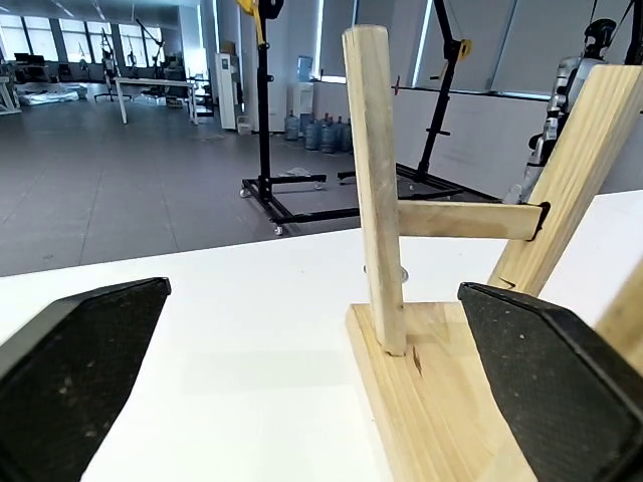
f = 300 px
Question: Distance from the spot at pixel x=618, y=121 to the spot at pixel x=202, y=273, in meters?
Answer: Roughly 0.382 meters

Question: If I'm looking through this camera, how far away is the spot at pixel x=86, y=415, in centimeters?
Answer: Roughly 6.4 centimeters

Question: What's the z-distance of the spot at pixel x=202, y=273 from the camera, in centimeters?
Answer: Roughly 36.3 centimeters

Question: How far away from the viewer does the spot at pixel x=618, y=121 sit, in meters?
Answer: Roughly 0.184 meters

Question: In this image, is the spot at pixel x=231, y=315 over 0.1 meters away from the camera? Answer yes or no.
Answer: Yes

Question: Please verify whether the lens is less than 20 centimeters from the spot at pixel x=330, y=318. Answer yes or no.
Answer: No

